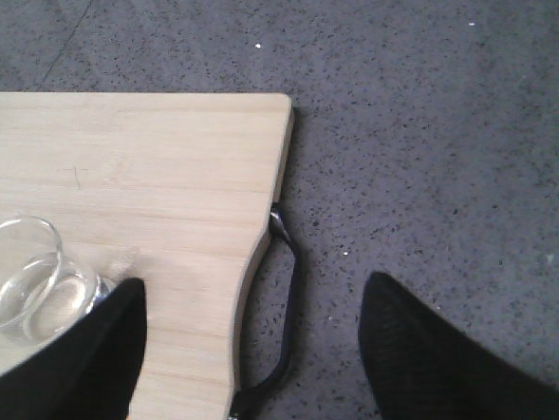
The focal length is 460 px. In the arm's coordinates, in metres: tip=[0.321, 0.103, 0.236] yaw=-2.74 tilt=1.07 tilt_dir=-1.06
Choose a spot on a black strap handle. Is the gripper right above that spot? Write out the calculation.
Black strap handle: pixel (248, 398)
Spot straight below the gripper: below the image
Error right in the image ≈ -0.027 m
Error up in the image ≈ 0.007 m
Image right, in the arm's axes = (cos(yaw), sin(yaw)) = (cos(-2.74), sin(-2.74)) = (-0.920, -0.391)
Image up, in the arm's axes = (-sin(yaw), cos(yaw)) = (0.391, -0.920)
Move = error right × image right + error up × image up = -0.027 × (-0.920, -0.391) + 0.007 × (0.391, -0.920) = (0.028, 0.004) m
Goal = tip + move = (0.321, 0.103) + (0.028, 0.004) = (0.349, 0.107) m
Length of the move = √(0.028² + 0.004²) = 0.028 m
Lined up (within 0.02 m)? 0.028 ≥ 0.02, so no
